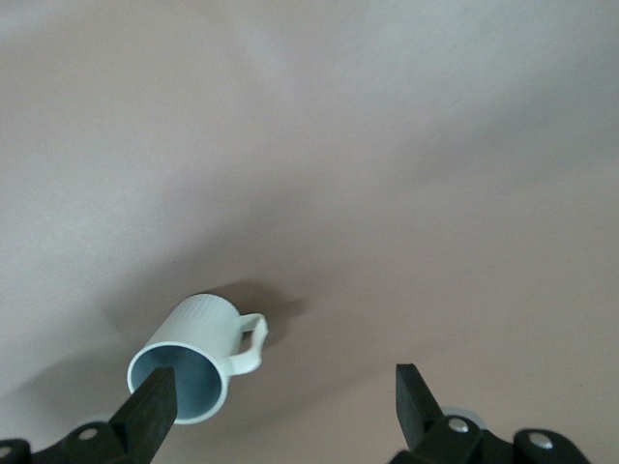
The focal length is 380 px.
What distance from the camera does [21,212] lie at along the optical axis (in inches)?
14.40

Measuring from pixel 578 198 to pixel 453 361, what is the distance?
20.9cm

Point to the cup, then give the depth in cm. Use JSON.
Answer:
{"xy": [198, 343], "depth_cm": 28.9}

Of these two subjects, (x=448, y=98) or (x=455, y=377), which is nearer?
(x=448, y=98)

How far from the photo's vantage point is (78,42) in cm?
32.1

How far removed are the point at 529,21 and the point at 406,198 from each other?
0.586ft

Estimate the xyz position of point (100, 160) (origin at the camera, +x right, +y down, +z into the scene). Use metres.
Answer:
(-0.199, -0.068, 0.350)

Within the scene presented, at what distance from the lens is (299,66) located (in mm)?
329

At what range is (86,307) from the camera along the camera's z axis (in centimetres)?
39.1

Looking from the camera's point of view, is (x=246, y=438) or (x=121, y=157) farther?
(x=246, y=438)

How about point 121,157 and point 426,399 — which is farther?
point 121,157

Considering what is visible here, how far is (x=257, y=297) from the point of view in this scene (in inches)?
15.47

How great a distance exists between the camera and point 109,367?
1.369ft

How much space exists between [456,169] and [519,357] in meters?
0.225

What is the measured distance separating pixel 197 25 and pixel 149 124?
9.7 centimetres

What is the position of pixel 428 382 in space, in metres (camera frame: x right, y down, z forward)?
(0.132, 0.168, 0.420)

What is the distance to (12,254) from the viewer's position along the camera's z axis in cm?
38.0

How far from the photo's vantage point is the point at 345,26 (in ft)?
1.045
